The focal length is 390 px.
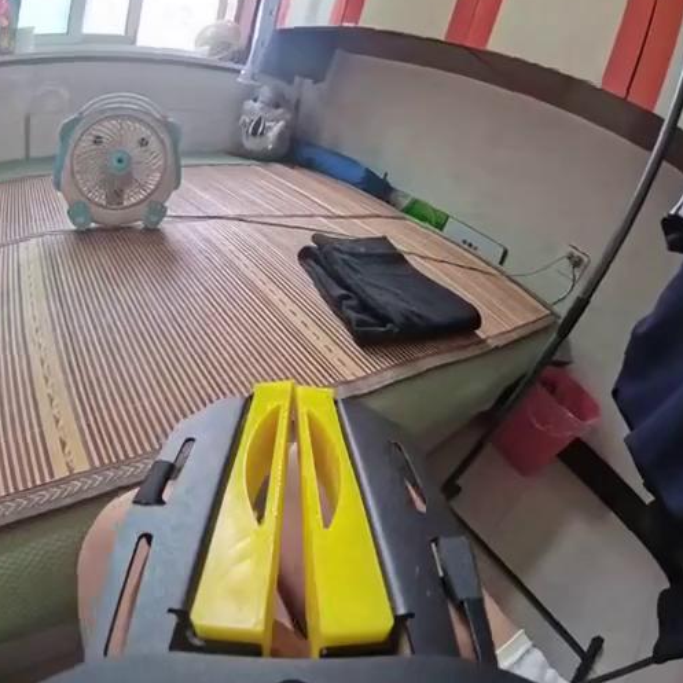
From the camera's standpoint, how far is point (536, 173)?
1.712 metres

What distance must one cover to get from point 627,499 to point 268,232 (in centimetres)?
209.0

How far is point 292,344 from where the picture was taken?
0.793 m

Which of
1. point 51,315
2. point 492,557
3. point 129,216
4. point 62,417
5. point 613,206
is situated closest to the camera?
point 62,417

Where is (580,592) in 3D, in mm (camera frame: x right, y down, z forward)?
(996, 943, 1169)

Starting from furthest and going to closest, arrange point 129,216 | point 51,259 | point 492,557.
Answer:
point 492,557, point 129,216, point 51,259

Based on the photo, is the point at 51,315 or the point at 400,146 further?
the point at 400,146

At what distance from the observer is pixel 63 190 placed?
34.06 inches

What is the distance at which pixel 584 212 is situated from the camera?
63.01 inches

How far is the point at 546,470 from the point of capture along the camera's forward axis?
1702 millimetres

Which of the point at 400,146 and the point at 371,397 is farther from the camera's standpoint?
the point at 400,146

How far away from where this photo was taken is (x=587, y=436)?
174.0 cm

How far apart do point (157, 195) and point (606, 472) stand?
7.495 feet

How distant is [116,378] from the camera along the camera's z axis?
22.56 inches

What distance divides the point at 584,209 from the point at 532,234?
0.956 feet

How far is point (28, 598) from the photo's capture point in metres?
0.306

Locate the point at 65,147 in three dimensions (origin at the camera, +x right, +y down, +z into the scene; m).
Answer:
(-0.728, -0.568, 0.832)

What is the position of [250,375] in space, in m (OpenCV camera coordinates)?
(-0.162, 0.059, 0.678)

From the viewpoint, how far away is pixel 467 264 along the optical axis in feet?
5.165

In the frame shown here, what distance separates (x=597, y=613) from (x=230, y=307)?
172.5 centimetres

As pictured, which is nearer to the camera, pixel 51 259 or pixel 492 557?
pixel 51 259

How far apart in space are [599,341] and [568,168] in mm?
817

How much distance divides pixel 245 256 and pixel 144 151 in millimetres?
447
